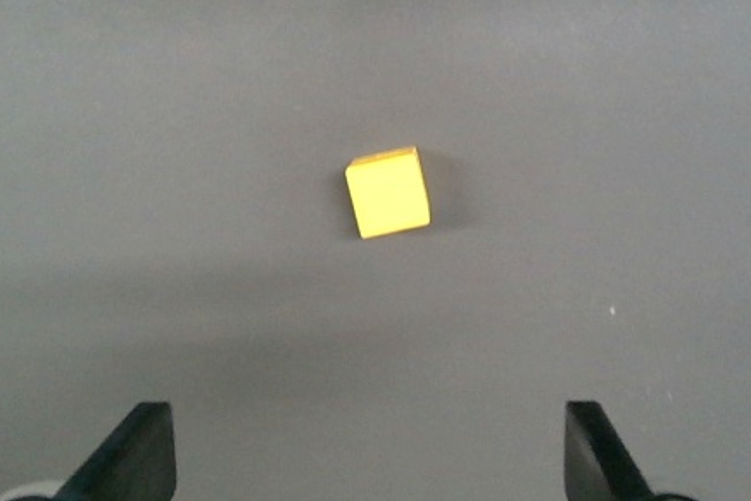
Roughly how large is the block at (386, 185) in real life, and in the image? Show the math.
Real size ≈ 5.4 cm
Endpoints: (380, 154), (396, 230)
Size in the image = √((396 − 380)² + (230 − 154)²) = 78 px
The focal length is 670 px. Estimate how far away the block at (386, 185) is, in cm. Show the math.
Distance from the camera = focal length × real size / size in the image = 670 × 5.4 / 78 = 46.4 cm
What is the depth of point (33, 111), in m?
0.509
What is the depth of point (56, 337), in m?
0.536
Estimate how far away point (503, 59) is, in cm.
49.7
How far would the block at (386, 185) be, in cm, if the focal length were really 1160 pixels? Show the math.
Distance from the camera = focal length × real size / size in the image = 1160 × 5.4 / 78 = 80.3 cm
